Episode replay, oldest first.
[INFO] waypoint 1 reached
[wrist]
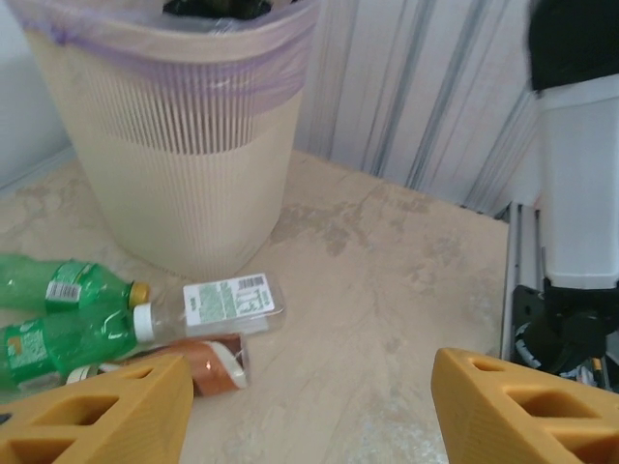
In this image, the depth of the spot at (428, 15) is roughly 22.2 in.
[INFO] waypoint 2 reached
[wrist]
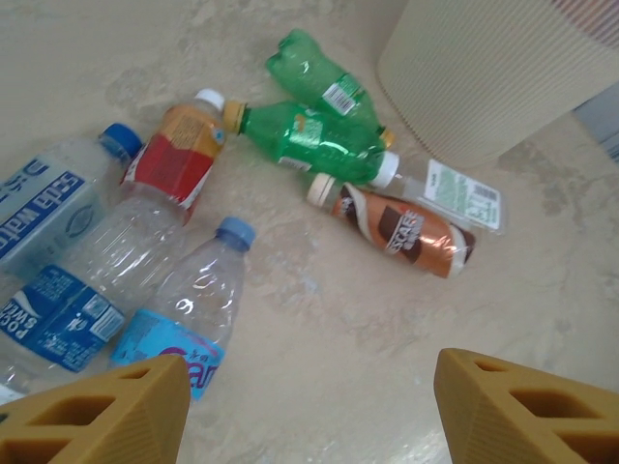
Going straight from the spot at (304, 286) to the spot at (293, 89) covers 8.1 in.
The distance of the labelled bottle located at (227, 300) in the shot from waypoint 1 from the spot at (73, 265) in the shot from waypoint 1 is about 6.8 in.
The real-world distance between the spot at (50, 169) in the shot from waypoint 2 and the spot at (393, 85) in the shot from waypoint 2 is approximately 15.1 in.
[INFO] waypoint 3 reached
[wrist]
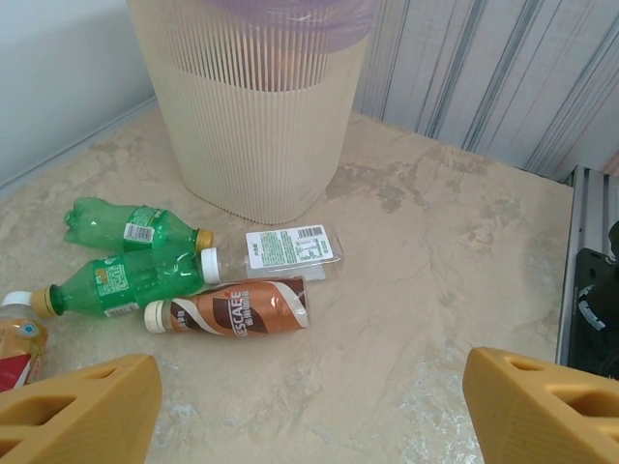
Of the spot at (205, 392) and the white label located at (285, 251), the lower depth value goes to the spot at (205, 392).
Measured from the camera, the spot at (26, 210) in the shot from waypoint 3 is 19.6 in away.
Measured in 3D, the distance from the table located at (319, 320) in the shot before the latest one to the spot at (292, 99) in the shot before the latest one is 9.9 in.
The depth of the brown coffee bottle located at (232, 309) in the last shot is 14.2 in.
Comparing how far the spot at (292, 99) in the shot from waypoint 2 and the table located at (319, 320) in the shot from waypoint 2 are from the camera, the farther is the spot at (292, 99) in the shot from waypoint 2.
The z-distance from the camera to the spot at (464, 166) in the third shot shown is 24.4 in.
